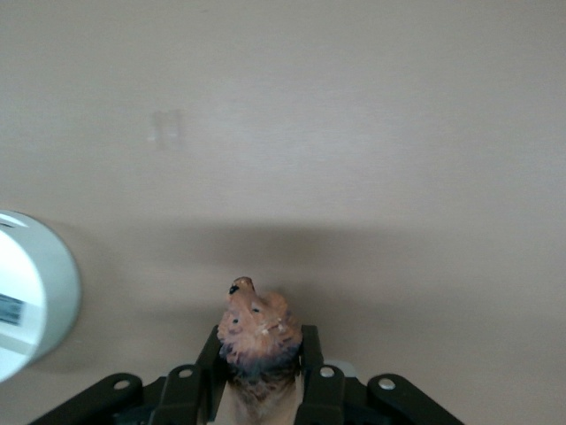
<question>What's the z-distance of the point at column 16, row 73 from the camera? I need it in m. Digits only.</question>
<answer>0.241</answer>
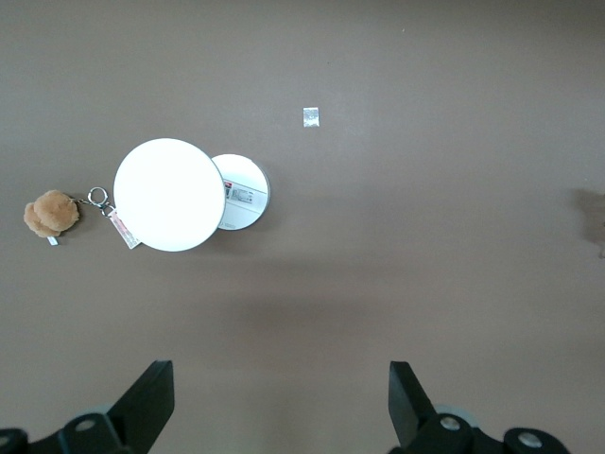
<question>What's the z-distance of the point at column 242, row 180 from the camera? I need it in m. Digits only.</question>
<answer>0.563</answer>
